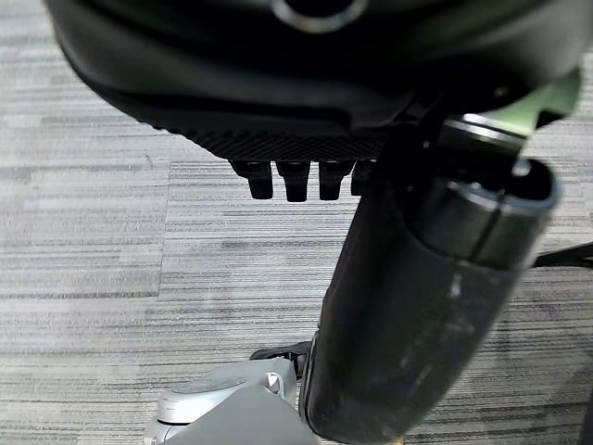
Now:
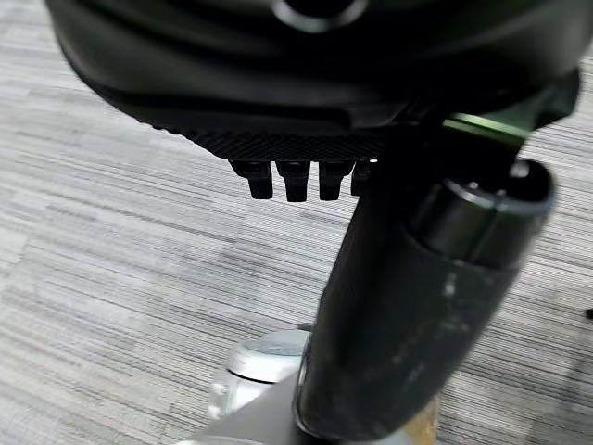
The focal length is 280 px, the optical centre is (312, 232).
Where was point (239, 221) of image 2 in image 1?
[156, 270]
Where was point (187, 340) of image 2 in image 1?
[133, 417]
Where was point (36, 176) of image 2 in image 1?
out of view
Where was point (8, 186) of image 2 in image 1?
out of view
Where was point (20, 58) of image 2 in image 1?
out of view
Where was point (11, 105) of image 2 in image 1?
out of view
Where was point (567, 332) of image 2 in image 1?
hidden
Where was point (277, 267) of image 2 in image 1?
[212, 308]
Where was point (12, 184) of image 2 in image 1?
out of view
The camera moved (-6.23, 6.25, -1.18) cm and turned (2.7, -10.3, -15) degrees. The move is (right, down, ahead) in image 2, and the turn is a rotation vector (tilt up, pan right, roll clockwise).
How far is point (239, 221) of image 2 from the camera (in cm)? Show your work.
Same point in image 1: (156, 270)
Lens distortion: small
Corrected for the turn = (156, 270) rotated by (-2.7, 10.3, 15) degrees = (210, 247)
Shift in x = 210 - 239 = -29 px
Pixels from centre = 210 - 312 = -102 px
Depth = (focal length * move right - pixels from centre * move ahead) / shift = (280 * (-6.23) - (-102) * (-1.18)) / (-29) = (-1744.4 - 120.36) / (-29) = -1864.76 / (-29) = 64.3 cm
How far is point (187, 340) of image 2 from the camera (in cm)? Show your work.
Same point in image 1: (133, 417)
Lens distortion: small
Corrected for the turn = (133, 417) rotated by (-2.7, 10.3, 15) degrees = (155, 373)
Shift in y = 373 - 340 = 33 px
Pixels from centre = 373 - 232 = 141 px
Depth = (focal length * move down - pixels from centre * move ahead) / shift = (280 * 6.25 - 141 * (-1.18)) / 33 = (1750 - (-166.38)) / 33 = 1916.38 / 33 = 58.1 cm
